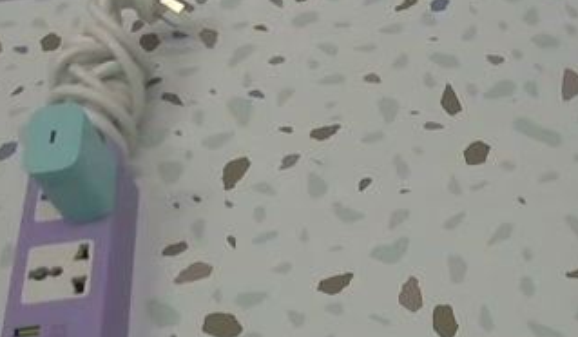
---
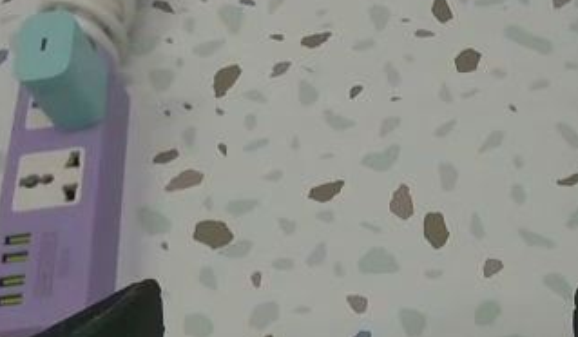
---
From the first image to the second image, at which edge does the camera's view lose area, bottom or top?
top
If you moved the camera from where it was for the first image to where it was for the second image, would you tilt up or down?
down
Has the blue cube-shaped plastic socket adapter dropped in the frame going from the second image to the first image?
yes
